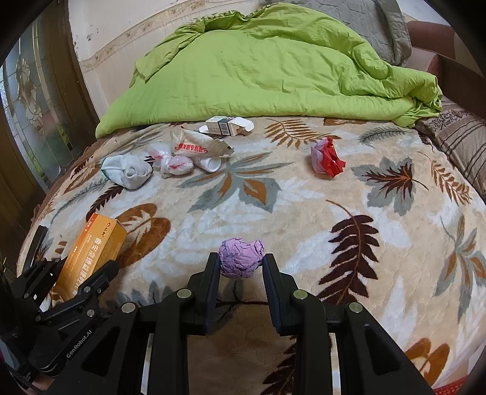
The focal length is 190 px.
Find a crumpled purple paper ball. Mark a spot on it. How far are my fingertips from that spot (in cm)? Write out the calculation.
Where the fingertips would meet: at (241, 261), depth ≈ 12.9 cm
Crumpled purple paper ball: at (241, 257), depth ≈ 12.0 cm
Ahead = object depth - fingertip depth = 12.0 - 12.9 = -0.9 cm
Right of the fingertips ≈ 0.0 cm
Down from the fingertips ≈ -0.6 cm
Total distance = √(ahead² + right² + down²) = √((-0.9)² + 0.0² + (-0.6)²) = 1.1 cm
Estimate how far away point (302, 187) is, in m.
0.236
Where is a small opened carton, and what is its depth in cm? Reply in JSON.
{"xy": [228, 126], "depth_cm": 36.3}
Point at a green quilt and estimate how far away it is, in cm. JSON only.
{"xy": [267, 67], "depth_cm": 43.0}
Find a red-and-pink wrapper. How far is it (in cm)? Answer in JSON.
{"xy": [326, 156], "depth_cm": 21.8}
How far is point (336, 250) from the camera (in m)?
0.162
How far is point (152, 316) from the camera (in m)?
0.066
